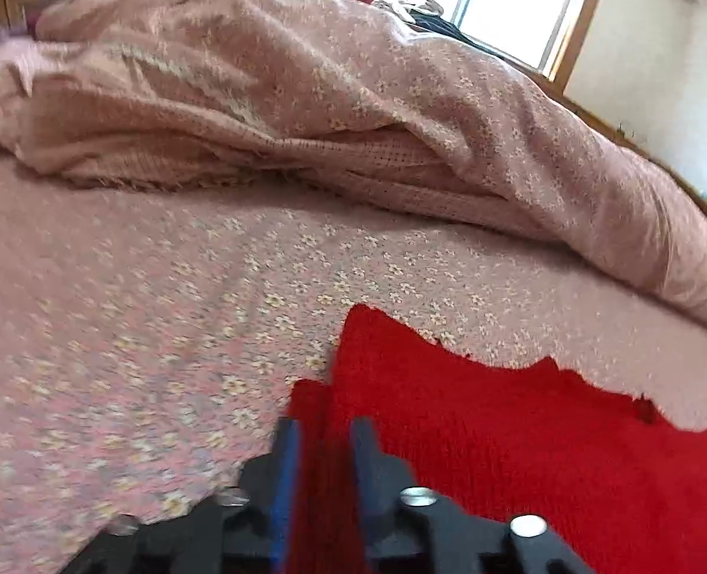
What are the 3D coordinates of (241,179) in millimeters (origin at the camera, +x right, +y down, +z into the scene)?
(-102, -103, 319)

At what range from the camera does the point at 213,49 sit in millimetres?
266

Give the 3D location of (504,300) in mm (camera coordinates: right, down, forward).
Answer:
(131, 9, 294)

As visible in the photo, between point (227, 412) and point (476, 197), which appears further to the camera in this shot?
point (476, 197)

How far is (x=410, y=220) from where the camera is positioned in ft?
1.108

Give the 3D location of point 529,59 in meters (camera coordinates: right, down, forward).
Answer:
(1.253, -1.647, 1.959)

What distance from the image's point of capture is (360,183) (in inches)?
12.65

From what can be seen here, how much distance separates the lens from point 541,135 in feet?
0.999

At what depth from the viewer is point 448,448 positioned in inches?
5.71

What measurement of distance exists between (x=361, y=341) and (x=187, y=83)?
0.875ft

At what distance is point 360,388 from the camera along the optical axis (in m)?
0.162

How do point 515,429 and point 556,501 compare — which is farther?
point 515,429

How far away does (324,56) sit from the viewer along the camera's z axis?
0.271 metres

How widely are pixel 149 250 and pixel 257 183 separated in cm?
12.9

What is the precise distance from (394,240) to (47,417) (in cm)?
27.9

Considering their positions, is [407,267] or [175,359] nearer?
[175,359]

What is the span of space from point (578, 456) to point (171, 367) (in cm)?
23.0

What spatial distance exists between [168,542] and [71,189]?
0.337 m

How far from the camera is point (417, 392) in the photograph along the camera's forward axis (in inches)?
6.71

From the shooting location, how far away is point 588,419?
7.62 inches

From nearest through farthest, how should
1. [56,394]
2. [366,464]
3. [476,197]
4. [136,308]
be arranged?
[366,464], [56,394], [136,308], [476,197]

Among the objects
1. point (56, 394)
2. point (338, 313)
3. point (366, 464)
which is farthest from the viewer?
point (338, 313)

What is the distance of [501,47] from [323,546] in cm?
277.5
